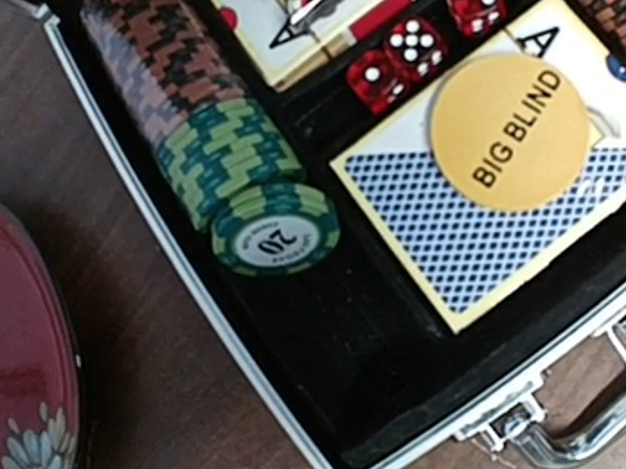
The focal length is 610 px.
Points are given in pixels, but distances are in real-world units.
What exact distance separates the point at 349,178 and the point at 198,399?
0.10 m

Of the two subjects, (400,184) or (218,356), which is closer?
(400,184)

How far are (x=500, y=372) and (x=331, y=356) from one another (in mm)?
59

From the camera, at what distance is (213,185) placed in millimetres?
174

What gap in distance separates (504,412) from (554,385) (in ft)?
0.11

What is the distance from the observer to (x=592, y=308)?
15.1 cm

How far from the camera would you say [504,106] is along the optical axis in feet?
0.54

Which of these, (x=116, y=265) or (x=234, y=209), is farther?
(x=116, y=265)

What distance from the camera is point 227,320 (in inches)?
7.22

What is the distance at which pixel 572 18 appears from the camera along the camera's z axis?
0.541ft

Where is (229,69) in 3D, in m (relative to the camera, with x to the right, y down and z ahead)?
(-0.028, -0.054, 0.195)

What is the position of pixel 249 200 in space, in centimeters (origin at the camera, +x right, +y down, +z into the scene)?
(-1.8, -1.0, 17.3)

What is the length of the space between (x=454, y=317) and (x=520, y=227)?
3.2cm

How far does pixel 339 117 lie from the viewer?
0.661ft

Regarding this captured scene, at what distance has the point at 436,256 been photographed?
174 millimetres

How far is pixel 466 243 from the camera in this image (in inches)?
6.71

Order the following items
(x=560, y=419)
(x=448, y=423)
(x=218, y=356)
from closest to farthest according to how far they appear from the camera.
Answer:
(x=448, y=423), (x=560, y=419), (x=218, y=356)

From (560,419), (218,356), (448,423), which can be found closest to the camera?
(448,423)

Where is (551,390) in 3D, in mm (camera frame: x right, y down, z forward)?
(77, 52, 183)

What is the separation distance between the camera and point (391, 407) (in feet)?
0.57

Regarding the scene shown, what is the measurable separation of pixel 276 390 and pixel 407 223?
6.3 cm

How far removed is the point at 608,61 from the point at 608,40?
0.049 ft

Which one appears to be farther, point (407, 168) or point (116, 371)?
point (116, 371)
